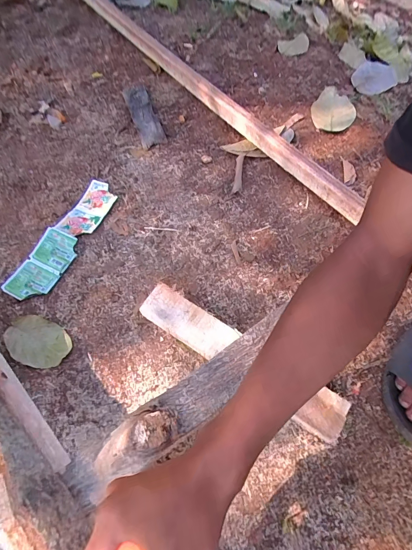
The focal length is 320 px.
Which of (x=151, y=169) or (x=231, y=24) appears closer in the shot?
(x=151, y=169)

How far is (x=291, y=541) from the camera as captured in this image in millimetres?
392

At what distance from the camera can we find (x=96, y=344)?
1.676 feet

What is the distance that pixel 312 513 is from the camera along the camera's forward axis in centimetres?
40.5

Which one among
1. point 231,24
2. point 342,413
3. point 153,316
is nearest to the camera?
point 342,413

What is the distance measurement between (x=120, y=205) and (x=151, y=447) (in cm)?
44.3

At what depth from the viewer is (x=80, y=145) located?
72.3cm

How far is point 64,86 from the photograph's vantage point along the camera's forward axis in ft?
2.689

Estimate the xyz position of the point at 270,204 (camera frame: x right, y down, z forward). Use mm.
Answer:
(128, -138, 639)

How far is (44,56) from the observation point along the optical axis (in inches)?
35.41

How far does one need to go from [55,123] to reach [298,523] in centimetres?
87.0

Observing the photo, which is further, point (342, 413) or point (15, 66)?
point (15, 66)

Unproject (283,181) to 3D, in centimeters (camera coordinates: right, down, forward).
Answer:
(15.8, -19.0, 66.0)

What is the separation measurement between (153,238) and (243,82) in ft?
1.772

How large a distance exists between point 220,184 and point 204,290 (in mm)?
243

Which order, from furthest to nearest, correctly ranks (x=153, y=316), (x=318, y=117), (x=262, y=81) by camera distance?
(x=262, y=81), (x=318, y=117), (x=153, y=316)

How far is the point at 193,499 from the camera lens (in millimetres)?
228

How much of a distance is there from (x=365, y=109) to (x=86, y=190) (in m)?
0.688

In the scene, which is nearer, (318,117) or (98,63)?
(318,117)

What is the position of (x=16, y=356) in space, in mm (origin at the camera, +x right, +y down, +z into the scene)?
(-297, 127, 507)

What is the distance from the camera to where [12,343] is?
0.513m

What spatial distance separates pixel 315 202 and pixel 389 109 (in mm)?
381

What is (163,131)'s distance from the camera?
28.97 inches
